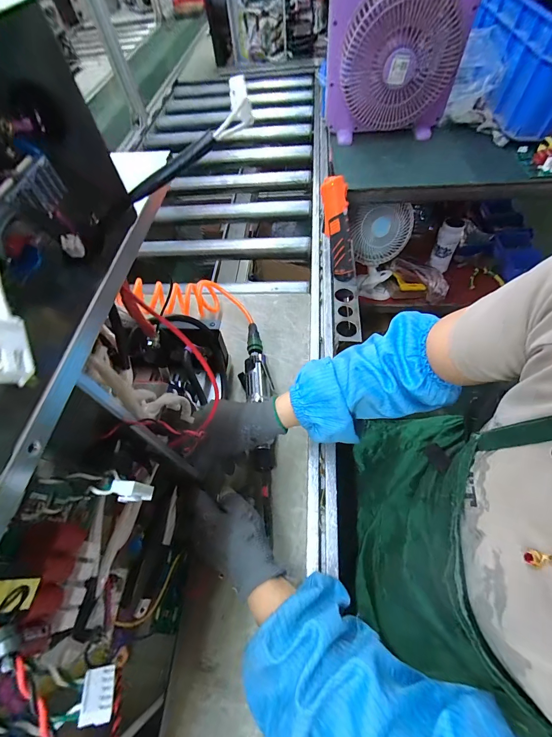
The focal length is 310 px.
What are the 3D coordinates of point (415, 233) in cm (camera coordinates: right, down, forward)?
(53.3, -51.5, 118.6)

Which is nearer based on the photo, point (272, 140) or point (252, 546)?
point (252, 546)

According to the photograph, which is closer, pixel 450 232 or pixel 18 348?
pixel 18 348

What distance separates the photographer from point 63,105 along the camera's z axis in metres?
0.17

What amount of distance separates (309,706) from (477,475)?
0.22 m

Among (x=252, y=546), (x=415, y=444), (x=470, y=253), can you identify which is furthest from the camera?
(x=470, y=253)

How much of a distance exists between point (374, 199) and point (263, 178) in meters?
0.33

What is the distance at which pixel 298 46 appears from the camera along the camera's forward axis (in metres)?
1.19

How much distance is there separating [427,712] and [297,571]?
0.17 metres

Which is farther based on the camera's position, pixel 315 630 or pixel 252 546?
pixel 252 546

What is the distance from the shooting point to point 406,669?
0.862 ft

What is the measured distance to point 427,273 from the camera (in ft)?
3.31

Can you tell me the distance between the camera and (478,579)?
0.749ft

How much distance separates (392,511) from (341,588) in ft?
0.74

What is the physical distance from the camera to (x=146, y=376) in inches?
20.36

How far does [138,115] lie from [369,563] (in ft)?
4.77

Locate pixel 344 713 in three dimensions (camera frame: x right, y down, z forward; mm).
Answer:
(52, 262, 235)

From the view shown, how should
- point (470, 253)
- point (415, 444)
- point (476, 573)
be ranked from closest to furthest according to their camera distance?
point (476, 573) < point (415, 444) < point (470, 253)

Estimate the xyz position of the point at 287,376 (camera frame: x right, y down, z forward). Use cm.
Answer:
(1.9, 1.4, 52.8)

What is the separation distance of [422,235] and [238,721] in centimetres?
134.7

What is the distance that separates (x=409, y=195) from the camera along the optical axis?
0.76 m

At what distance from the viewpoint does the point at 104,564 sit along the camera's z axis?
0.26 meters

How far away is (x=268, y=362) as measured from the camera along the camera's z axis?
0.54 m
